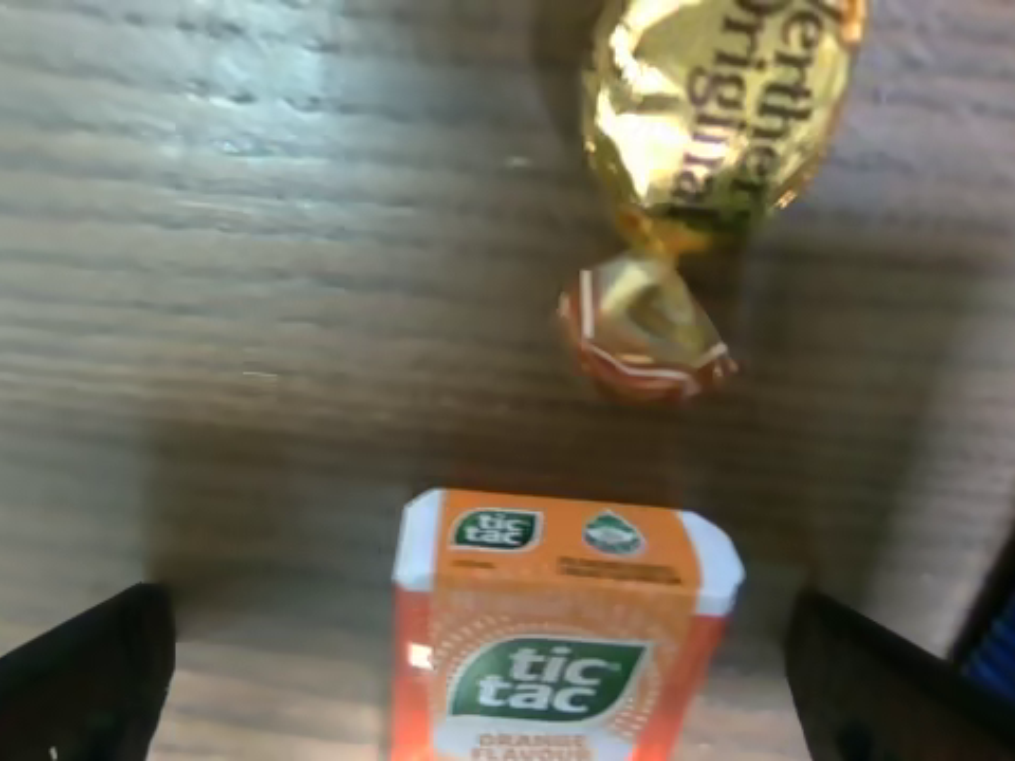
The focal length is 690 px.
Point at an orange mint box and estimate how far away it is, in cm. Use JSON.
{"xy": [565, 616], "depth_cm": 7.7}
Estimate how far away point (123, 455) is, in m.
0.082
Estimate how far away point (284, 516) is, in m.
0.087
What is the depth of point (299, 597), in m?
0.093
